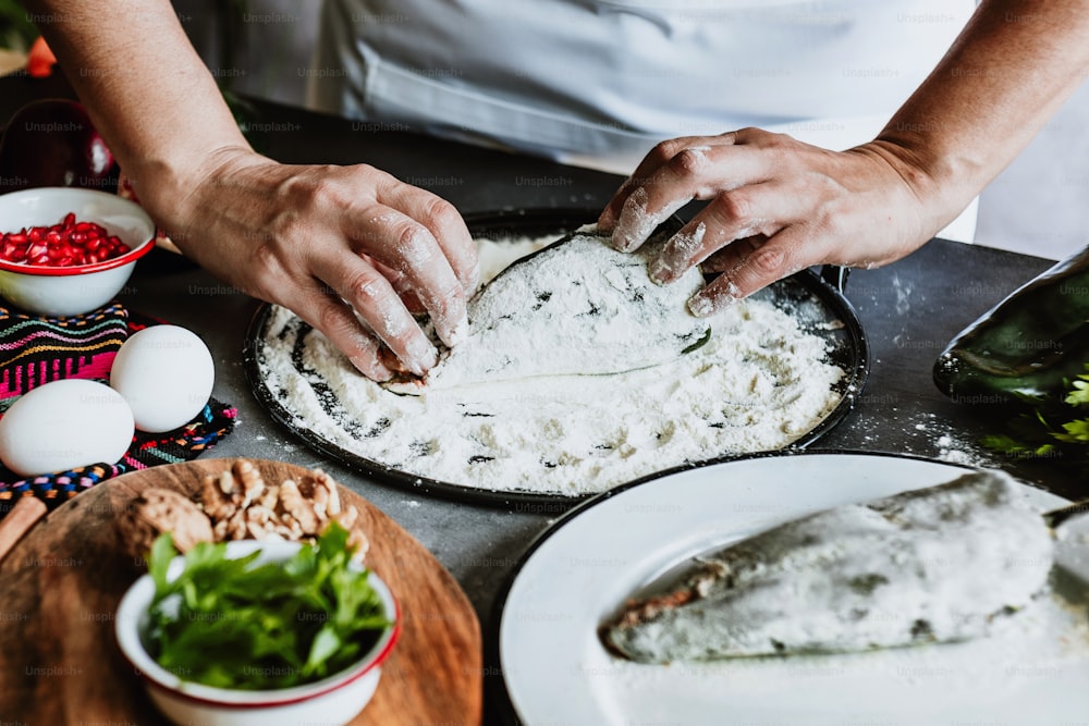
[INFO] the white egg near (x=163, y=377) depth value: 70 cm
[INFO] the walnut half near (x=162, y=520) distance from lens: 58 cm
[INFO] 3D distance between the white egg near (x=163, y=377) and the walnut half near (x=162, y=520): 13 cm
[INFO] the point at (x=259, y=360) depth (from camera): 77 cm
[INFO] lens-to-point at (x=462, y=490) distance: 67 cm
[INFO] depth reading for the point at (x=773, y=478): 66 cm
[INFO] the point at (x=1062, y=8) range from camera: 79 cm
